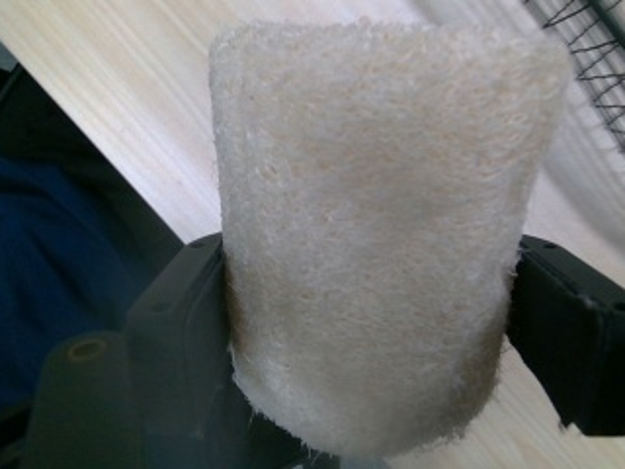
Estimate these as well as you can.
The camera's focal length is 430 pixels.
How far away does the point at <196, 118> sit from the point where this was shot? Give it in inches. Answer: Maybe 9.0 in.
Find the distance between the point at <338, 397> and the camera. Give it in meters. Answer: Its depth is about 0.078 m.
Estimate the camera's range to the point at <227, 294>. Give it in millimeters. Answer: The depth is 87 mm.
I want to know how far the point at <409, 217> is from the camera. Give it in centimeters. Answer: 6.4 cm or so.
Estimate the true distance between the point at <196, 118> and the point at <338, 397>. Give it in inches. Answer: Somewhere around 7.4 in.
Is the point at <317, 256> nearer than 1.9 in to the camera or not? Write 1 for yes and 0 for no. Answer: 0
